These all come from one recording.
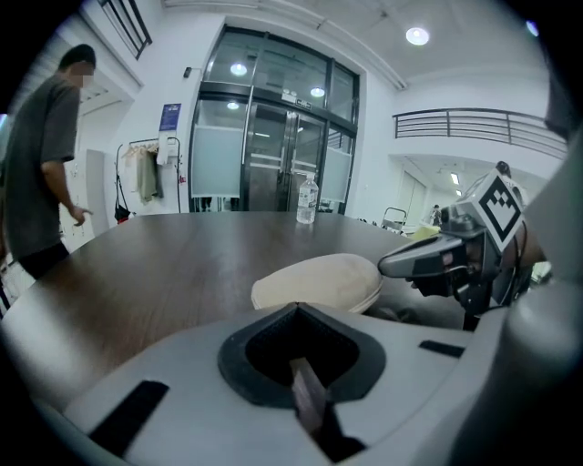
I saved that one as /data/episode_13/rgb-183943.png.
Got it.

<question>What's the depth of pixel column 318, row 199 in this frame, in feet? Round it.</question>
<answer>10 feet</answer>
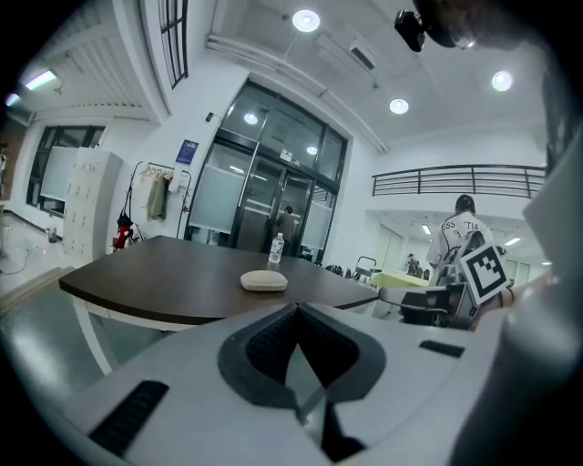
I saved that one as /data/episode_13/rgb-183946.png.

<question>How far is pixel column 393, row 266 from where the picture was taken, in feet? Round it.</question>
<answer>19 feet</answer>
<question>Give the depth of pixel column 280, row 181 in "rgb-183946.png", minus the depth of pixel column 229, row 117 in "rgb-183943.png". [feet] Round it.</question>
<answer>4 feet</answer>
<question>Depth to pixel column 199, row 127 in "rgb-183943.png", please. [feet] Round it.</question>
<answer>6 feet</answer>
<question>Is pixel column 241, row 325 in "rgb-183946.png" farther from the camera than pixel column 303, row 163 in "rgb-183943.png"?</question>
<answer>no</answer>
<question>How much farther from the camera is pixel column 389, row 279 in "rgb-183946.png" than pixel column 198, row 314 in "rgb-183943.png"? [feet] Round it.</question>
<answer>4 feet</answer>
